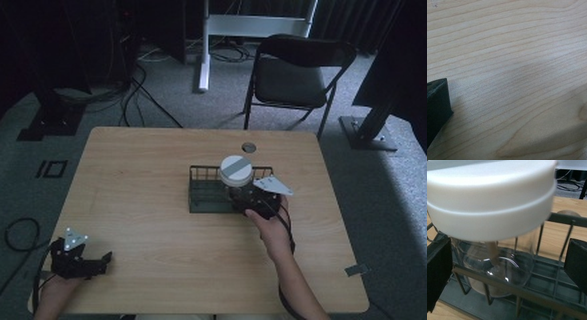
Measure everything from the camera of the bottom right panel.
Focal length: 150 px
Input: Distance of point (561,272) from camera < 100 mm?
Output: no
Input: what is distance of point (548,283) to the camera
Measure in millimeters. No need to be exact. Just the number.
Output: 171
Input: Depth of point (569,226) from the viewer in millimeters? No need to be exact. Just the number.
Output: 293
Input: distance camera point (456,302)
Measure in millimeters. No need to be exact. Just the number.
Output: 168
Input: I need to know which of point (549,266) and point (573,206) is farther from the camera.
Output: point (573,206)
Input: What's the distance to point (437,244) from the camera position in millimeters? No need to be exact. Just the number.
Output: 78
